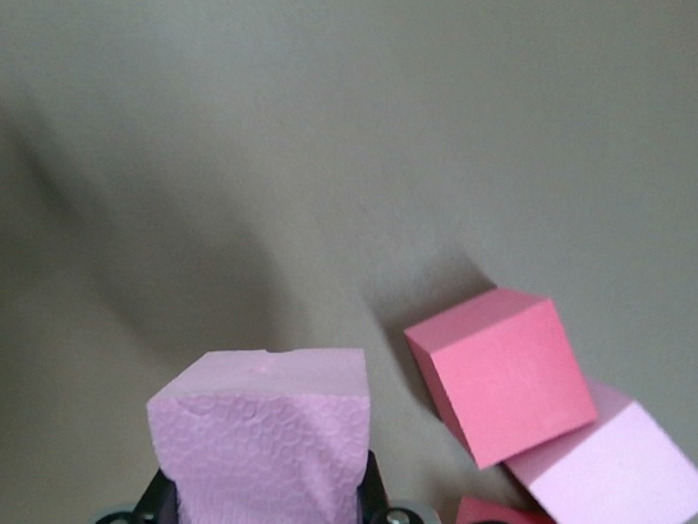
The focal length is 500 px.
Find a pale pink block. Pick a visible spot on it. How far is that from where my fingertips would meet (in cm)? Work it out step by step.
Where the fingertips would meet: at (270, 472), depth ≈ 16.4 cm
Pale pink block: at (614, 481), depth ≈ 22.3 cm
Ahead = object depth - fingertip depth = 22.3 - 16.4 = 5.9 cm
Right of the fingertips ≈ 15.3 cm
Down from the fingertips ≈ 2.7 cm
Straight-line distance = sqrt(ahead^2 + right^2 + down^2) = sqrt(5.9^2 + 15.3^2 + 2.7^2) = 16.6 cm
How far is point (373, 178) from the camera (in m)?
0.271
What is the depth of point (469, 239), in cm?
27.3
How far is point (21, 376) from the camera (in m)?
0.284
